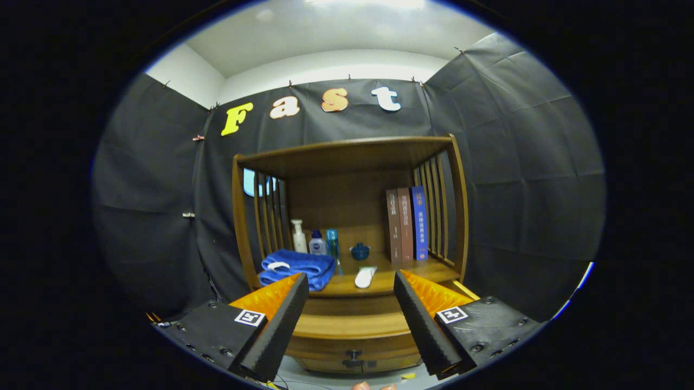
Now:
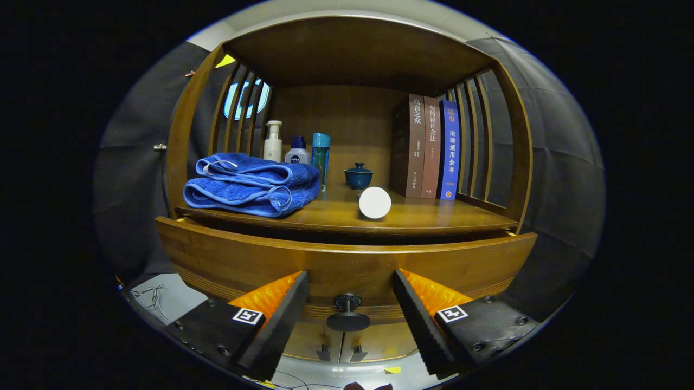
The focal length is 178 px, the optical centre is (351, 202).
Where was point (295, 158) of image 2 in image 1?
[316, 245]
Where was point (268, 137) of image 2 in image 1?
[294, 231]
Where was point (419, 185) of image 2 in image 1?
[400, 255]
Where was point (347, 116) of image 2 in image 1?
[347, 203]
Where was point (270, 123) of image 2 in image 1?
[294, 222]
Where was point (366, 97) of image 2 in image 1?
[358, 184]
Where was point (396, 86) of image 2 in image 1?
[379, 170]
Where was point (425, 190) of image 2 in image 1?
[405, 257]
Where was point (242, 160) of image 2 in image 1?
[286, 255]
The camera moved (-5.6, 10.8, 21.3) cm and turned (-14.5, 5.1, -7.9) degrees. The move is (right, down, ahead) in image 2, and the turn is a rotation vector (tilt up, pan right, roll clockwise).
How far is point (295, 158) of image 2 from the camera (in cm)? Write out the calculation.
Match in image 1: (316, 245)
Lens distortion: too large to triangulate
Depth ~ 38.1 cm
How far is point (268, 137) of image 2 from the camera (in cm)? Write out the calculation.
Match in image 1: (294, 231)
Lens distortion: too large to triangulate
Depth ~ 35.1 cm
